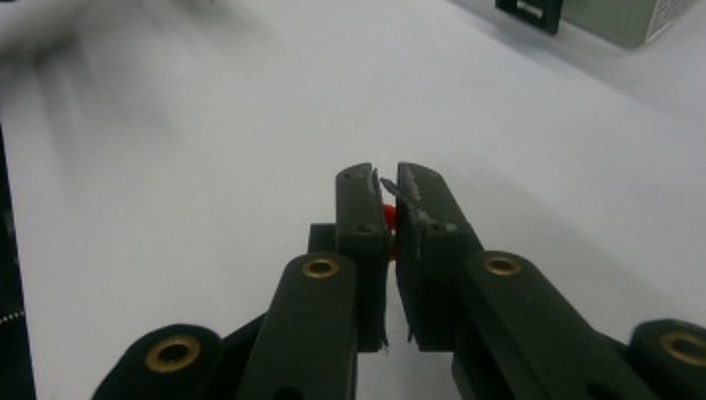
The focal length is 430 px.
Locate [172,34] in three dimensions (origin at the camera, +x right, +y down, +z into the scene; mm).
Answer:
(-106, -96, 254)

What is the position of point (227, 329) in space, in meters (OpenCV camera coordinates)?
(-0.042, 0.043, 0.143)

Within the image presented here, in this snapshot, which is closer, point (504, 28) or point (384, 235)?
point (384, 235)

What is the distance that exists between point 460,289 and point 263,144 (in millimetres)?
126

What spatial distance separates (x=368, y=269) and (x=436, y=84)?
0.349ft

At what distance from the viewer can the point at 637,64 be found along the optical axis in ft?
0.465

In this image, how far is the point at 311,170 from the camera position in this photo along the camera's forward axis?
165 mm

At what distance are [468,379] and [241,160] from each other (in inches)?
5.33

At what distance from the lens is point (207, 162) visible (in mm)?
188

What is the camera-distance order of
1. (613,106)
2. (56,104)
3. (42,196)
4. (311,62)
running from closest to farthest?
1. (613,106)
2. (311,62)
3. (42,196)
4. (56,104)

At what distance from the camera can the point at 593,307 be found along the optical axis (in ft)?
0.361

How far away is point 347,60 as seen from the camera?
0.625 ft

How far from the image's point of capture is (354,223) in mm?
83

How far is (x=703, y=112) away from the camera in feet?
0.414

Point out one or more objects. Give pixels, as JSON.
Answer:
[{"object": "small red pushpin", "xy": [388, 217]}]

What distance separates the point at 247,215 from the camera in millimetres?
165

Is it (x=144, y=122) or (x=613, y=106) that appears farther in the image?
(x=144, y=122)

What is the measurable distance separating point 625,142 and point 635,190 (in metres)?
0.017
